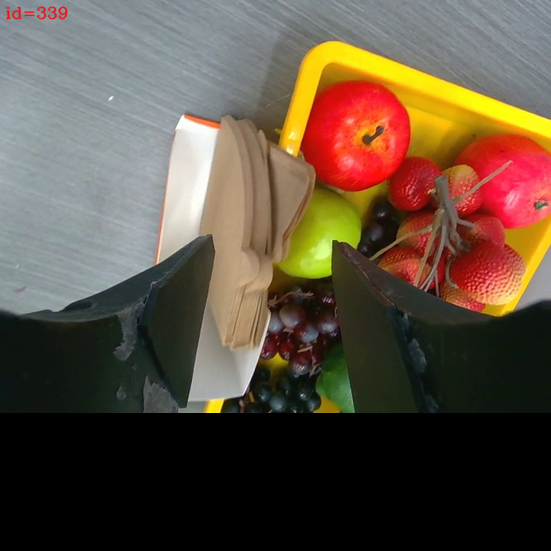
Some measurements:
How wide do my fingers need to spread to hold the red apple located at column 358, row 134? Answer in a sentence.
The true width of the red apple located at column 358, row 134 is 70 mm.
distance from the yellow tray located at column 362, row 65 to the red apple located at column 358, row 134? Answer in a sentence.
The direct distance between the yellow tray located at column 362, row 65 and the red apple located at column 358, row 134 works out to 42 mm.
